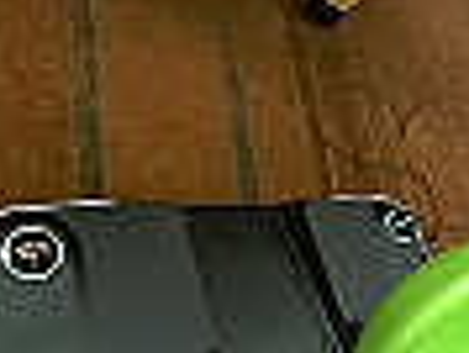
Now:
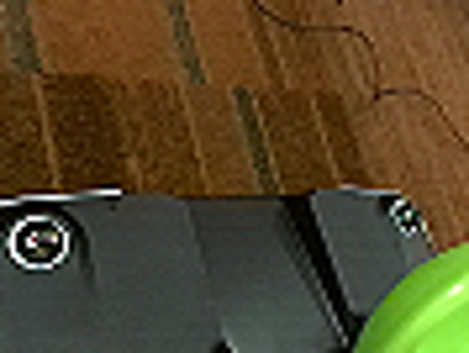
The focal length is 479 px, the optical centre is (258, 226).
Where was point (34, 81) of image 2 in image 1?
hidden
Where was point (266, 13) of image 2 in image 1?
[328, 145]
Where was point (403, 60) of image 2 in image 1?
[457, 192]
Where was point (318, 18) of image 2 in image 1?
[381, 155]
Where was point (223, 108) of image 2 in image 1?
hidden
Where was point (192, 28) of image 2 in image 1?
[256, 163]
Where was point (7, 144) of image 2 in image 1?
hidden
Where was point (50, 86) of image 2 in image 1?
hidden
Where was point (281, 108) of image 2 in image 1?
hidden
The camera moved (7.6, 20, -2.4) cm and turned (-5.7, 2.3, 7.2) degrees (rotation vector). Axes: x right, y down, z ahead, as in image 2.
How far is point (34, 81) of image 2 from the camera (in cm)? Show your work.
Same point in image 1: hidden, so can't triangulate
Depth ~ 81.9 cm
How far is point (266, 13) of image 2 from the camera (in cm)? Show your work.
Same point in image 1: (328, 145)
Lens distortion: small
With the camera's turn undone = (328, 145) rotated by (5.7, -2.3, -7.2) degrees = (296, 88)
Shift in y = 88 - 13 = 75 px
Pixels from centre = 88 - 226 = -138 px
Depth = (focal length * move down - pixels from centre * move ahead) / shift = (479 * 20 - (-138) * (-2.4)) / 75 = (9580 - 331.2) / 75 = 9248.8 / 75 = 123.3 cm
